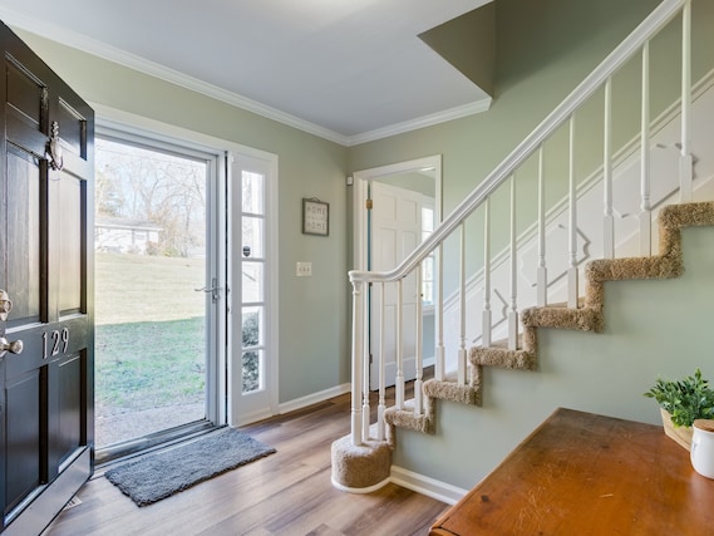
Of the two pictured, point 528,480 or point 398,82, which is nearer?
point 528,480

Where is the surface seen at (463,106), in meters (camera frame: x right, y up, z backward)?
(0.83, 1.25, -3.07)

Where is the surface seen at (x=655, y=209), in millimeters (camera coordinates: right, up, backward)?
(1677, 331, -2184)

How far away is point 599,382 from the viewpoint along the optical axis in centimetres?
153

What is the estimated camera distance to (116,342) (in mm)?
2631

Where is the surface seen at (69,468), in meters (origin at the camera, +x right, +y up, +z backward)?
(-1.33, -0.93, -1.92)

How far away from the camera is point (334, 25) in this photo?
83.4 inches

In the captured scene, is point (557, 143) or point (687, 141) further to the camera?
point (557, 143)

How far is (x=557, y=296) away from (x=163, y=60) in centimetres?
286

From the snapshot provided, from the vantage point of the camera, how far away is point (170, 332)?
2864 mm

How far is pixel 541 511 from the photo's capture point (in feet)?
2.82

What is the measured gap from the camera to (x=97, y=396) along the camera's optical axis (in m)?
2.54

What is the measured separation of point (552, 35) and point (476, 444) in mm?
2760

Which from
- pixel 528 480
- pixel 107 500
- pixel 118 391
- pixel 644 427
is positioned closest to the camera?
pixel 528 480

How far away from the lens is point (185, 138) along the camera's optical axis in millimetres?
2718

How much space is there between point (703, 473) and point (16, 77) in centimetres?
254

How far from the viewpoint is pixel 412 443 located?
2074 millimetres

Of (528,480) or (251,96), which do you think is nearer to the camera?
(528,480)

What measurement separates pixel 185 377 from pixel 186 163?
60.6 inches

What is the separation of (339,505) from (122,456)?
1415mm

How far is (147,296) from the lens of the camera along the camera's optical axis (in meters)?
2.76

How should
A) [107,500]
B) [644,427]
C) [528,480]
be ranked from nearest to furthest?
[528,480] < [644,427] < [107,500]

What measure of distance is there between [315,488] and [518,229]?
6.97 feet
